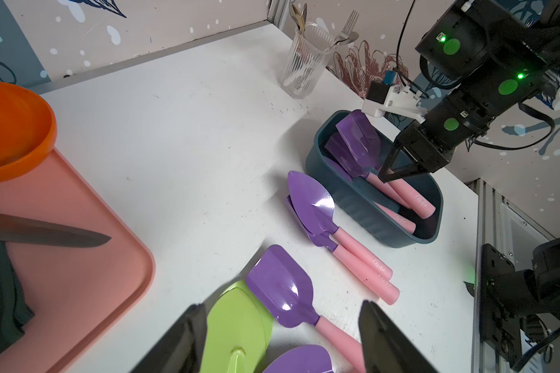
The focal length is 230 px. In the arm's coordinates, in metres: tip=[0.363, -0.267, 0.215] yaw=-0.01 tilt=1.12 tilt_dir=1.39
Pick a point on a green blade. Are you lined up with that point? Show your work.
Green blade: pixel (236, 321)
Where the gripper would land if lowered vertically: (224, 339)
Error right in the picture ~ 0.011 m
Error up in the picture ~ 0.015 m
Picture right, in the arm's axes = (cos(yaw), sin(yaw)) = (cos(-0.01), sin(-0.01)) = (1.000, -0.010)
Picture up, in the arm's axes = (-sin(yaw), cos(yaw)) = (0.010, 1.000)
Move = error right * picture right + error up * picture up = 0.011 * (1.000, -0.010) + 0.015 * (0.010, 1.000) = (0.011, 0.015) m
Goal = tip + move = (0.363, -0.267) + (0.011, 0.015) = (0.374, -0.252) m
Distance to move = sqrt(0.011**2 + 0.015**2) = 0.019 m
Lined up (within 0.02 m)? 0.019 < 0.02, so yes
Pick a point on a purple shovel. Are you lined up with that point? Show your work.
Purple shovel: pixel (279, 286)
Where the gripper would land if lowered vertically: (224, 339)
Error right in the picture ~ 0.056 m
Error up in the picture ~ 0.051 m
Picture right, in the arm's axes = (cos(yaw), sin(yaw)) = (cos(-0.01), sin(-0.01)) = (1.000, -0.010)
Picture up, in the arm's axes = (-sin(yaw), cos(yaw)) = (0.010, 1.000)
Move = error right * picture right + error up * picture up = 0.056 * (1.000, -0.010) + 0.051 * (0.010, 1.000) = (0.057, 0.050) m
Goal = tip + move = (0.363, -0.267) + (0.057, 0.050) = (0.420, -0.217) m
Distance to move = sqrt(0.057**2 + 0.050**2) = 0.076 m
Lined up (within 0.02 m)? 0.076 >= 0.02, so no
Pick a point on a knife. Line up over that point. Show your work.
Knife: pixel (48, 233)
Where the gripper would land if lowered vertically: (224, 339)
Error right in the picture ~ -0.190 m
Error up in the picture ~ 0.084 m
Picture right, in the arm's axes = (cos(yaw), sin(yaw)) = (cos(-0.01), sin(-0.01)) = (1.000, -0.010)
Picture up, in the arm's axes = (-sin(yaw), cos(yaw)) = (0.010, 1.000)
Move = error right * picture right + error up * picture up = -0.190 * (1.000, -0.010) + 0.084 * (0.010, 1.000) = (-0.189, 0.086) m
Goal = tip + move = (0.363, -0.267) + (-0.189, 0.086) = (0.174, -0.181) m
Distance to move = sqrt((-0.189)**2 + 0.086**2) = 0.208 m
Already lined up (within 0.02 m)? 0.208 >= 0.02, so no
